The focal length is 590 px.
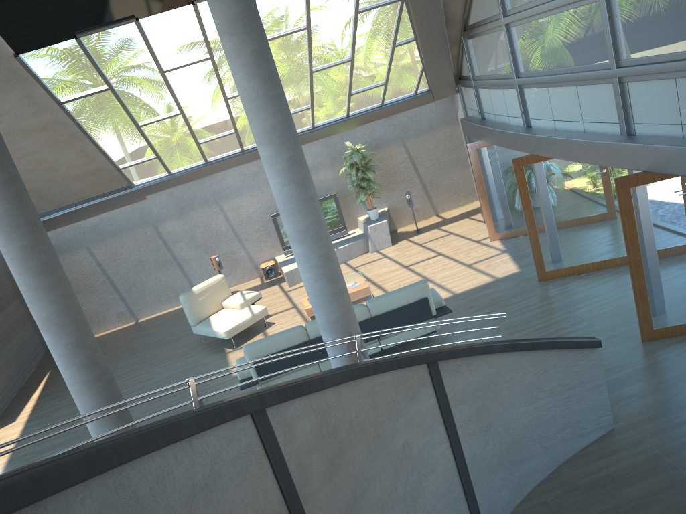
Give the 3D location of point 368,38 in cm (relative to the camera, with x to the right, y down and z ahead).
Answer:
(42, -364, 989)

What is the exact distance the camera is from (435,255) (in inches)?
465

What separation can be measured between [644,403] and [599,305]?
2308 millimetres

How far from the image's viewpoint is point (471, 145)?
11064 mm

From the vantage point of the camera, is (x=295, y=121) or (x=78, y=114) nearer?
(x=78, y=114)

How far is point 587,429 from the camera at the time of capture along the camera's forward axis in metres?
5.48

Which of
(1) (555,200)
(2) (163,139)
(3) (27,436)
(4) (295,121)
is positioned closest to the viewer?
(3) (27,436)

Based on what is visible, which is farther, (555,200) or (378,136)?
(378,136)

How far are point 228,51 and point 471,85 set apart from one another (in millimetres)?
7436

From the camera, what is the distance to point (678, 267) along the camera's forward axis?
6.48 m

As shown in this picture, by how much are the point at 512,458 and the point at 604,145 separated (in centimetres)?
372

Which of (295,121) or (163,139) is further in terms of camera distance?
(295,121)

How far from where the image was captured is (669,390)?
5901mm

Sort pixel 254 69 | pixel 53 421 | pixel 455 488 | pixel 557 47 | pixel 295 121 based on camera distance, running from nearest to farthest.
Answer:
pixel 455 488 → pixel 254 69 → pixel 557 47 → pixel 53 421 → pixel 295 121

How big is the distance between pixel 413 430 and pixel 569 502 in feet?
6.10

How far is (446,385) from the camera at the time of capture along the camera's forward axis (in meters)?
4.40

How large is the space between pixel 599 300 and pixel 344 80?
19.4 feet

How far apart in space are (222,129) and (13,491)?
33.8 feet

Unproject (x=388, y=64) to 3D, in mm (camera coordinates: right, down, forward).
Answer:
(842, -3535, 10902)

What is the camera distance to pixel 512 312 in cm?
849

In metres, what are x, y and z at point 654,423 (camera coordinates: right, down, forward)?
(2.89, 1.55, 5.52)

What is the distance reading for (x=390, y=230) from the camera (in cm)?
1445

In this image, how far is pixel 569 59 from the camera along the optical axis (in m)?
7.31
